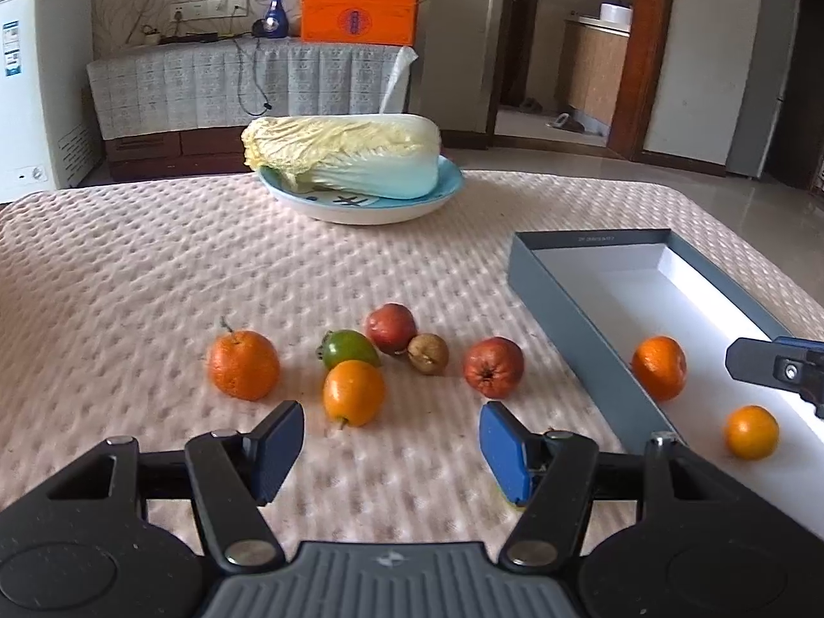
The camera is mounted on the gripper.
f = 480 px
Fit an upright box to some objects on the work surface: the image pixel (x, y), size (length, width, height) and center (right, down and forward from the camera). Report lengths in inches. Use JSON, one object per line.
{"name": "red fruit", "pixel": [494, 367], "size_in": [1.3, 0.8, 1.2], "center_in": [1.8, 1.4, 10.3]}

